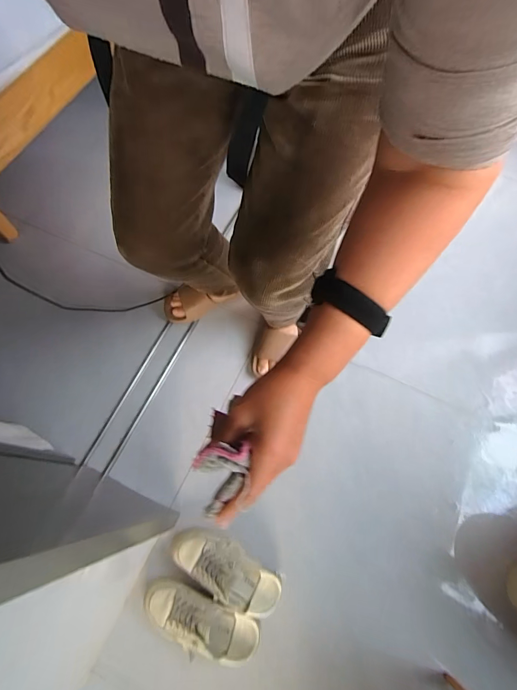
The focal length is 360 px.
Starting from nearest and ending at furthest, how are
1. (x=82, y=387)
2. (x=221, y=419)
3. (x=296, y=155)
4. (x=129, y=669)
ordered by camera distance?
1. (x=221, y=419)
2. (x=296, y=155)
3. (x=129, y=669)
4. (x=82, y=387)

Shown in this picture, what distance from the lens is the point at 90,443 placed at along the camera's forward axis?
0.85 m

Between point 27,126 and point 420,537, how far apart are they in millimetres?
1446

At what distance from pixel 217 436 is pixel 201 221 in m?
0.36

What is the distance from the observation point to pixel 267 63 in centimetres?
23.6

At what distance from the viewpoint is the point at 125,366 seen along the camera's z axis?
0.93m

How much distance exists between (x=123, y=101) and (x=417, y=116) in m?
0.37

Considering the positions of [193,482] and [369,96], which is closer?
[369,96]

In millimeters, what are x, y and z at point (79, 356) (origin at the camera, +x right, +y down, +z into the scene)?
(-459, 30, 932)

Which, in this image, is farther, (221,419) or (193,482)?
(193,482)

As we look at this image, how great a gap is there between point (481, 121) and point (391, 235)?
3.40 inches

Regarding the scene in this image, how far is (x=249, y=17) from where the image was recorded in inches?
8.41

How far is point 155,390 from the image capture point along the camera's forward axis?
0.91 meters

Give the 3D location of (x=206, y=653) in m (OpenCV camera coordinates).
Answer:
(-0.092, 0.550, 0.651)

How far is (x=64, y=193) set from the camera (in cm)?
114.1

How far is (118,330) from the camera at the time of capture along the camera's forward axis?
37.17 inches

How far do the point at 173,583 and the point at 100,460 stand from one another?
1.007ft

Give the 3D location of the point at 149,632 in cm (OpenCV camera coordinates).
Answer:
(-22.3, 58.4, 74.2)

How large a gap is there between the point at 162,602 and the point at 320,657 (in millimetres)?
325

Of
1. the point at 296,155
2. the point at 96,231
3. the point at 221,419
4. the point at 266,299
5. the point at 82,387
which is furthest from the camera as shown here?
the point at 96,231

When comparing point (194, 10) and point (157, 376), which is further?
point (157, 376)

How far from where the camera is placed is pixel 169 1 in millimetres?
200

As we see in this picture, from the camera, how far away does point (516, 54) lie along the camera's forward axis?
178 millimetres
